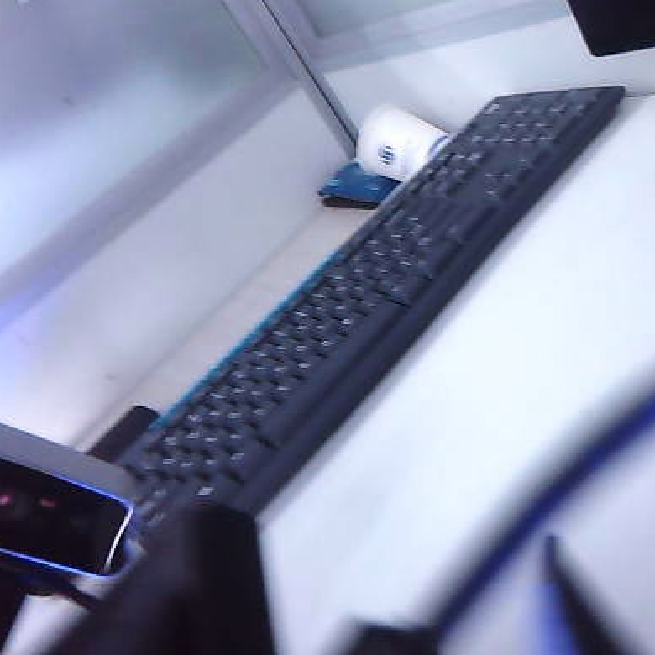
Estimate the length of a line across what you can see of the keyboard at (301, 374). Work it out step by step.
Physical size ≈ 44.7 cm
Edges: (141, 529), (598, 88)
Size in the image = √((598 - 141)² + (529 - 88)²) = 635 px
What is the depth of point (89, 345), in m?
0.740
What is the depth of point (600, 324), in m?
0.414
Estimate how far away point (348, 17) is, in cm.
82.5
